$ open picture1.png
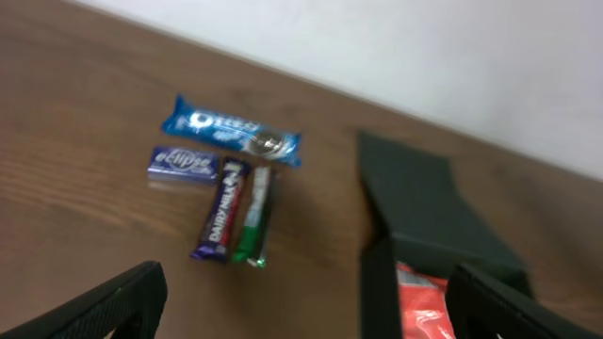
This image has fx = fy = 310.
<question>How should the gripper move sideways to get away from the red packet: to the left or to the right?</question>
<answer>Left</answer>
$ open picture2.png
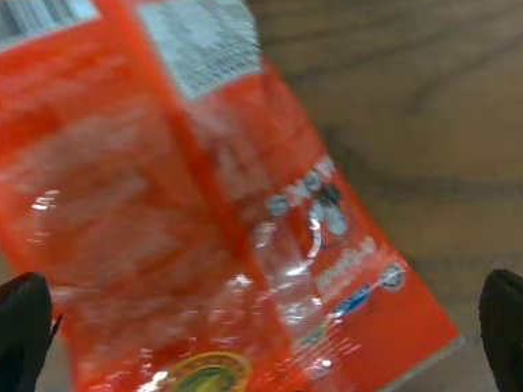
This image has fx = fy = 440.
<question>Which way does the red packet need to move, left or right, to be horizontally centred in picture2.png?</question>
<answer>Right</answer>
